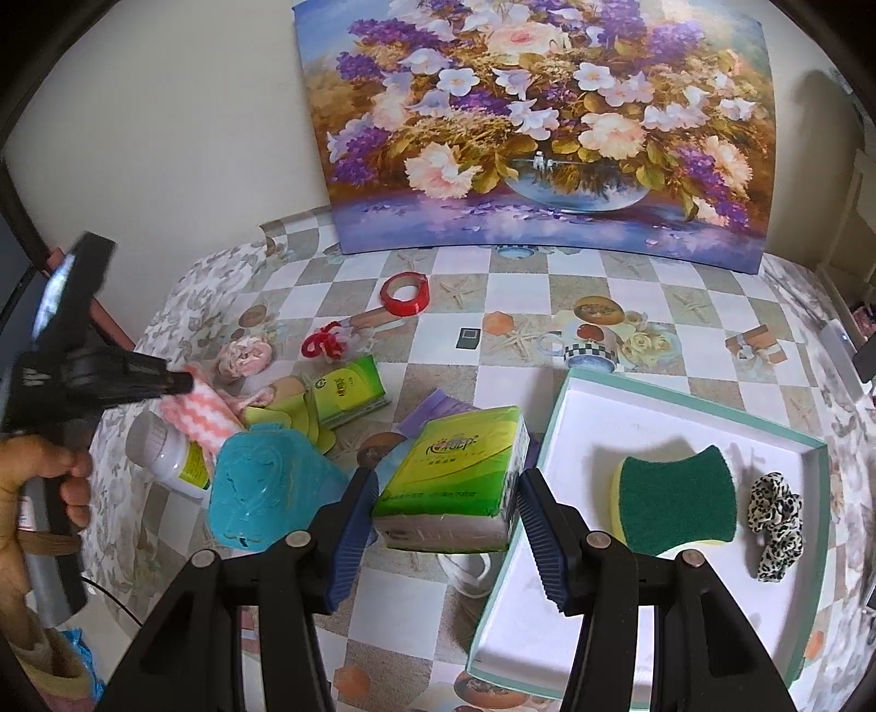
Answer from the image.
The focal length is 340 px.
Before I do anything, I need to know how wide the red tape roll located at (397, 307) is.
about 52 mm
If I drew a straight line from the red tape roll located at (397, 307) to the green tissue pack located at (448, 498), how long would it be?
about 271 mm
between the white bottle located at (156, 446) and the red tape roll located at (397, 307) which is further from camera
the red tape roll
